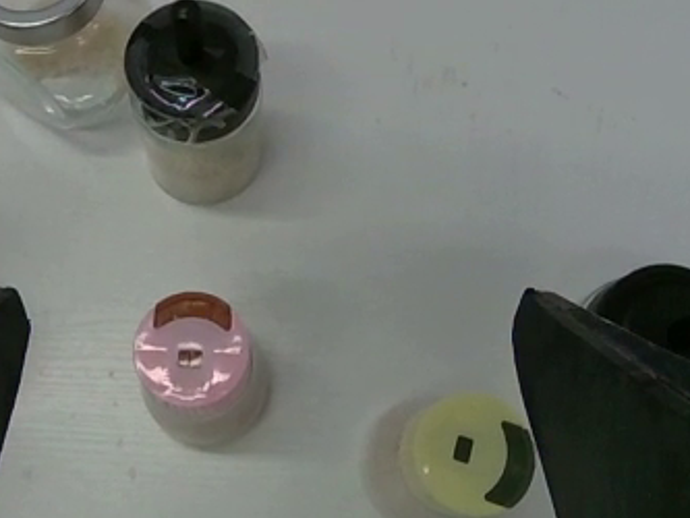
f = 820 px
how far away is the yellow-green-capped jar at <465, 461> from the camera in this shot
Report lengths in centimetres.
Approximately 32.2 centimetres.
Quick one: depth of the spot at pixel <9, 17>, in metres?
0.355 metres or so.
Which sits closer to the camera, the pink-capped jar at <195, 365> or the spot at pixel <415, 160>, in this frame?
Going with the pink-capped jar at <195, 365>.
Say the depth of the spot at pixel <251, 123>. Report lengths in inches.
About 15.1 inches.
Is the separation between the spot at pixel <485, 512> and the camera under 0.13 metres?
no
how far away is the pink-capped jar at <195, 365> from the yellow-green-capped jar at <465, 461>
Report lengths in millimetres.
Around 109 millimetres, point to point.
